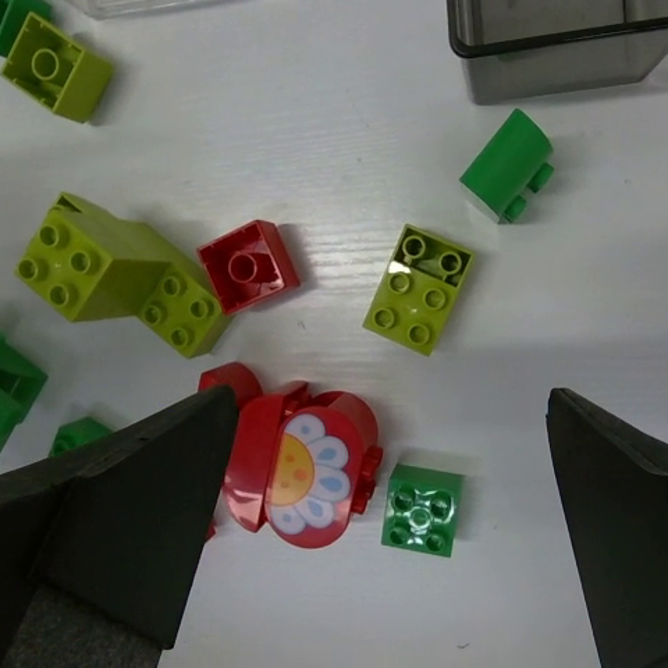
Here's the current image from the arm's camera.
Query: If you nudge a selection box from the red square to the small green brick seen at (423, 494) on this image using arrow keys, do you press right or left?
Result: right
Query: After rotating the frame by 180°, which direction from the red square, left or right, would you look to find the small green brick seen at (423, 494)?
Result: left
Query: Suppose the grey bin seen at (519, 48) gets bumped leftward in the photo. Does that move it toward the centre?
Result: yes
Query: Suppose the picture is rotated 270 degrees counterclockwise. Is the grey bin seen at (519, 48) then in the bottom or top half?
Result: bottom
